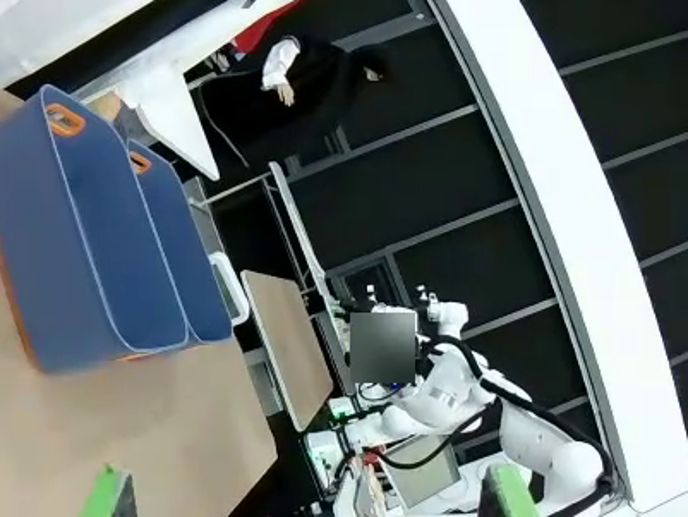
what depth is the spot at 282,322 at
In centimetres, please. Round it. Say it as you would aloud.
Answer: two hundred thirty-one centimetres
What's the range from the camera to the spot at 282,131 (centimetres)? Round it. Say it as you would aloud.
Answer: two hundred eighty-nine centimetres
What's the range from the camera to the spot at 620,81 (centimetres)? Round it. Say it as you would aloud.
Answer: four hundred thirteen centimetres
